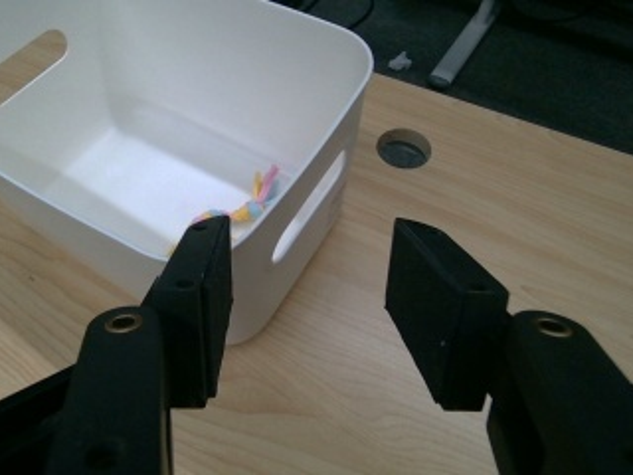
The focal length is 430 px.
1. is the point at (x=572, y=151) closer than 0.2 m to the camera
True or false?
False.
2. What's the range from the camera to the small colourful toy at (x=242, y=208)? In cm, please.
35.9 cm.
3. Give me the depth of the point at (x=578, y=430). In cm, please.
5.3 cm.
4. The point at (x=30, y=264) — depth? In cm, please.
33.2 cm.
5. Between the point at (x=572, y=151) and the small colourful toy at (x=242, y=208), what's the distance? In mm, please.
304 mm.
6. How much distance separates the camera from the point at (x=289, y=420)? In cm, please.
28.2 cm.
